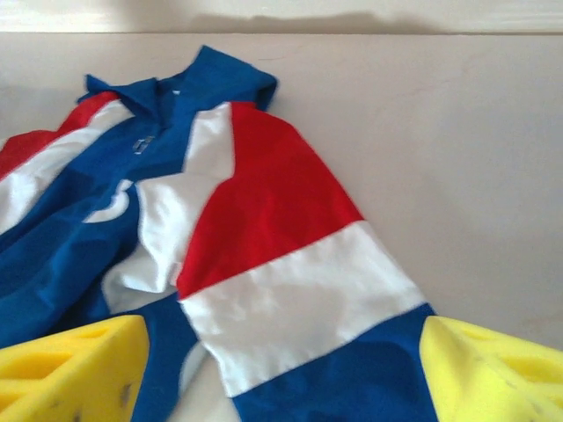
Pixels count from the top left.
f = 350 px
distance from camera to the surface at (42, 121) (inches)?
18.7 inches
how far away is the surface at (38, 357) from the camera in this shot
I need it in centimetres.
7.2 centimetres
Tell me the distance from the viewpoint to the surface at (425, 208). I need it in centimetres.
31.5 centimetres
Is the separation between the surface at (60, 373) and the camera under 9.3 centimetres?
yes
